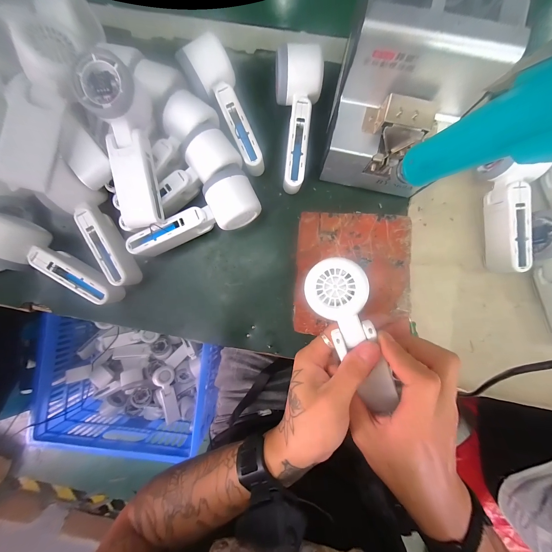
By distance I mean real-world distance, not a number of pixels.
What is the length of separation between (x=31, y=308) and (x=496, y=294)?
2.045 feet

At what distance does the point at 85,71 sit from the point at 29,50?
0.049 metres

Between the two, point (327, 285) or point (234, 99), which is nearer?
point (327, 285)

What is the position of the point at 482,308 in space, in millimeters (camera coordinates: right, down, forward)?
(268, 42, 307)

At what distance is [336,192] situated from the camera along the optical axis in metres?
0.320

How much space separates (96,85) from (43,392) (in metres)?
0.751

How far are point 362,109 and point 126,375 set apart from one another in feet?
2.795

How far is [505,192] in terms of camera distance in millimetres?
272

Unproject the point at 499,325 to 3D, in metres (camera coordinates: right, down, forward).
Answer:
(0.289, 0.064, 0.306)

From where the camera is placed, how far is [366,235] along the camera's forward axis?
0.277m

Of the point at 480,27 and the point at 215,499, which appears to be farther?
the point at 215,499

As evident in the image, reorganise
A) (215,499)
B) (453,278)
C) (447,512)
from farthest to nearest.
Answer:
(453,278) > (215,499) > (447,512)

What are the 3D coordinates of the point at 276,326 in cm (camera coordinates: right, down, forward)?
(0.1, 6.8, 32.0)

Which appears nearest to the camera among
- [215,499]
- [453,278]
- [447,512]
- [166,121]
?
[447,512]

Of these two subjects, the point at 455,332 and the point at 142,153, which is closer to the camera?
the point at 142,153

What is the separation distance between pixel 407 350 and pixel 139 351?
77.9 centimetres

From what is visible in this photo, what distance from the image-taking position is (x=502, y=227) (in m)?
0.280

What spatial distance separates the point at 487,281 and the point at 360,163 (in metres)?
0.231

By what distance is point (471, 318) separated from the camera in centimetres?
30.4

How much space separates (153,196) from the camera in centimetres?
27.0

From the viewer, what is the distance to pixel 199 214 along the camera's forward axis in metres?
0.281

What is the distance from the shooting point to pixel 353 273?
0.215 metres

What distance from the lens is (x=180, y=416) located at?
2.366 feet
